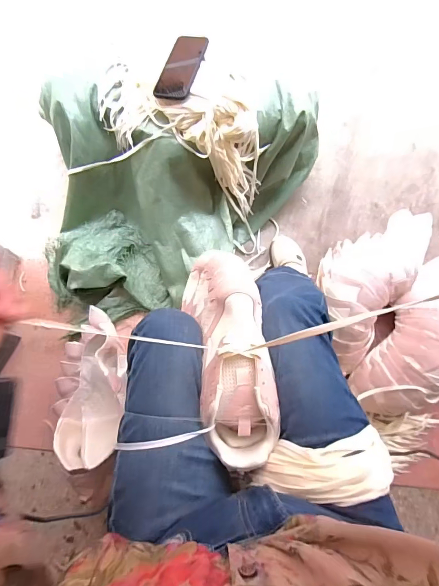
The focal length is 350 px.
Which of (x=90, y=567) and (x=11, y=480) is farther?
(x=11, y=480)

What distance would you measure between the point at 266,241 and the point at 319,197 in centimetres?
22.3

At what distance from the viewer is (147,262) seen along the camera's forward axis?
3.183 feet

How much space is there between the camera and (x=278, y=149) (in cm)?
87.6

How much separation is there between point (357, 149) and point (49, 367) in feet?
3.717

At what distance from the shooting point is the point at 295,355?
0.468 m

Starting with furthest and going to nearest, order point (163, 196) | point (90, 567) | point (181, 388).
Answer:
1. point (163, 196)
2. point (181, 388)
3. point (90, 567)

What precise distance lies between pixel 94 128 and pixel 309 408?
0.794 meters

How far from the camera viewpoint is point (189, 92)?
75.6cm

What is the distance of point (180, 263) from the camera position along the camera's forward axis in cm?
92.0

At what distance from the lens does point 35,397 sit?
35.65 inches

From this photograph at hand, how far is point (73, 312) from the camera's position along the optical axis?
94.7 centimetres

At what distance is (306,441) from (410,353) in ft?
1.551

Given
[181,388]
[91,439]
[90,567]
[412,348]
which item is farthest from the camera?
[412,348]

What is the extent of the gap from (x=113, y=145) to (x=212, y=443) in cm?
76.0

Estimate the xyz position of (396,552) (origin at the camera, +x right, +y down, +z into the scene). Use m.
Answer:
(0.138, 0.201, 0.274)

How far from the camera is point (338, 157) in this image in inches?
44.55

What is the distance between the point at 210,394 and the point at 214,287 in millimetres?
150

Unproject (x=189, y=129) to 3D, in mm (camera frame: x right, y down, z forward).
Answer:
(-67, -363, 785)

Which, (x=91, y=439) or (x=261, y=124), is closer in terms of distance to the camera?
(x=91, y=439)

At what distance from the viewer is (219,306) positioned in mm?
489

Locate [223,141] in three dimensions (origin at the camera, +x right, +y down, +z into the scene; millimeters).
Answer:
(10, -342, 798)

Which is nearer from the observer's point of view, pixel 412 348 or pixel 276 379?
pixel 276 379
